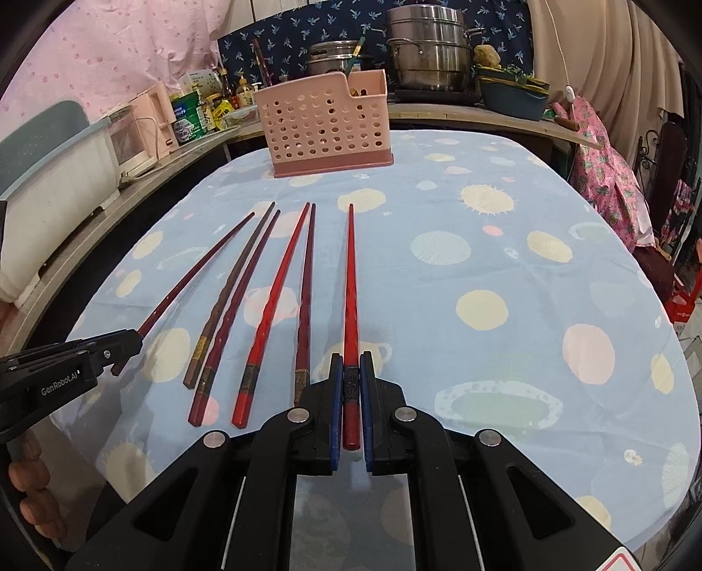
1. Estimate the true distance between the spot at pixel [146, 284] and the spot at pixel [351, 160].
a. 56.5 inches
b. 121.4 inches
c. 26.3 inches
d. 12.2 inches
d
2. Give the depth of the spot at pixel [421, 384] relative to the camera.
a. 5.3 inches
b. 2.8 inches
a
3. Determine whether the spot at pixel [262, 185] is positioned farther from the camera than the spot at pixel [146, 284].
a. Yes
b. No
a
